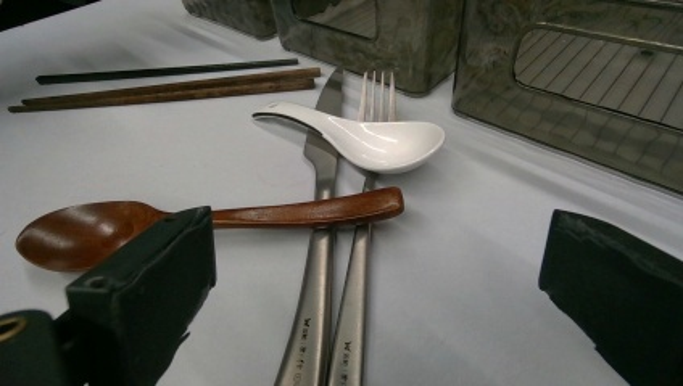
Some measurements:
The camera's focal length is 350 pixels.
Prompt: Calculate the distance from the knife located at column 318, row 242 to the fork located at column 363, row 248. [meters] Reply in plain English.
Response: A string stretched from the knife located at column 318, row 242 to the fork located at column 363, row 248 would measure 0.021 meters.

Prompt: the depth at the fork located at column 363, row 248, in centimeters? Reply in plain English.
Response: From where the picture was taken, the fork located at column 363, row 248 is about 15.1 centimeters away.

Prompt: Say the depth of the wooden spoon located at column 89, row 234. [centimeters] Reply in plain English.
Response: The camera sees the wooden spoon located at column 89, row 234 at a depth of 16.0 centimeters.

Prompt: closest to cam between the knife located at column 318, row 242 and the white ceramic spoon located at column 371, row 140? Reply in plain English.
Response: Looking at the knife located at column 318, row 242 and the white ceramic spoon located at column 371, row 140, what sits nearer the lens is the knife.

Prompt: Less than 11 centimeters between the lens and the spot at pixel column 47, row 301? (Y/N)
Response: N.

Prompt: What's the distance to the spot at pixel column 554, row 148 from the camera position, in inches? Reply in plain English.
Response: From where the picture was taken, the spot at pixel column 554, row 148 is about 7.2 inches away.

